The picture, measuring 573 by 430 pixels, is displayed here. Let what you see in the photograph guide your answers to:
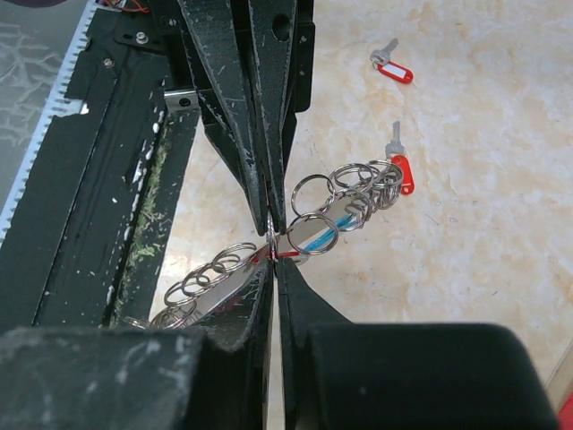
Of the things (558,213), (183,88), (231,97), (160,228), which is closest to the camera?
(231,97)

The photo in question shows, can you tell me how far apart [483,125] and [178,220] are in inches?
15.31

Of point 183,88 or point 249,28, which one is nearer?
point 249,28

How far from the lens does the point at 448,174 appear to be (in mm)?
417

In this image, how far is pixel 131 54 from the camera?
415 millimetres

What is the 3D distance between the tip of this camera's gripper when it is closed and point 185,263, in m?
0.23

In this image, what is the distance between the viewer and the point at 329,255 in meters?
0.38

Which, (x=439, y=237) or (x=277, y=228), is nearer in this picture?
(x=277, y=228)

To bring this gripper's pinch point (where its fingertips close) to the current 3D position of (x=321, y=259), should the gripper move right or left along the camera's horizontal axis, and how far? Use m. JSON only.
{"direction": "right", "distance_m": 0.042}

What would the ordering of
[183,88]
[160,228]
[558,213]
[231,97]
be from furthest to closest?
[558,213] → [160,228] → [183,88] → [231,97]

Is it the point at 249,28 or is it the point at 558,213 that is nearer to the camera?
the point at 249,28

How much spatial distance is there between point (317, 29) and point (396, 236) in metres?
0.29

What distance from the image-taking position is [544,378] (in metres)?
0.36

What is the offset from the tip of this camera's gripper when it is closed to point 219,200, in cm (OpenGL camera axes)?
(-6.9, 3.9, -23.3)

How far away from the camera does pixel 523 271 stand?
39.2 cm

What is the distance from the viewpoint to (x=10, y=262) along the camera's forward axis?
337 mm

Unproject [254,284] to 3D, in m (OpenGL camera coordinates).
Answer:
(-0.010, -0.021, -0.109)

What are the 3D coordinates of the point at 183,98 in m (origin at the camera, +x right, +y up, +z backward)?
(-0.054, 0.063, -0.185)

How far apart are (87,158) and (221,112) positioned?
271 mm

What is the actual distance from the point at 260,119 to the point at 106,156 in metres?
0.30

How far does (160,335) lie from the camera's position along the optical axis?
3.4 cm

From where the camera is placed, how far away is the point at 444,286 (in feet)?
1.24

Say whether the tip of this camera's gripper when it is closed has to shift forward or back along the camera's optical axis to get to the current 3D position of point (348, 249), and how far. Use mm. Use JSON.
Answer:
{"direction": "forward", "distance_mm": 232}

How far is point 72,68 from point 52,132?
0.08m

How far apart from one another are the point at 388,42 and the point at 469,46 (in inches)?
4.57

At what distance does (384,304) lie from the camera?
36.8cm

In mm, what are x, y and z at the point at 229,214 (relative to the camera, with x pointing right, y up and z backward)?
(-61, 4, -379)
